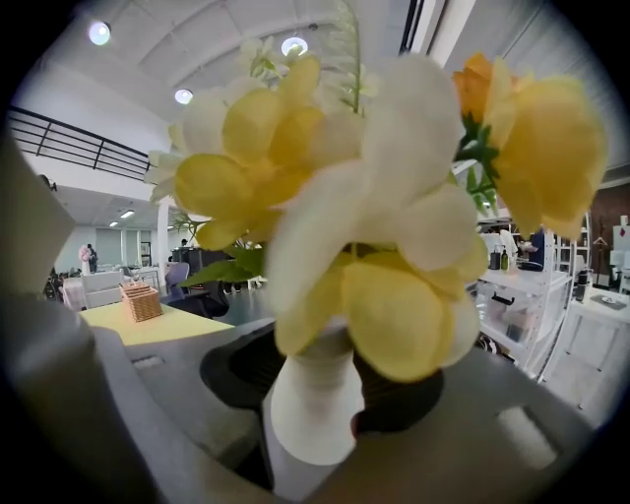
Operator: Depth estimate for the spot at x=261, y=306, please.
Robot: About 2287 mm.
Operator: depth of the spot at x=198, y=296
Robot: About 978 mm.
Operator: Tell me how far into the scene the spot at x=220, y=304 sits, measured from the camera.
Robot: About 1228 mm.
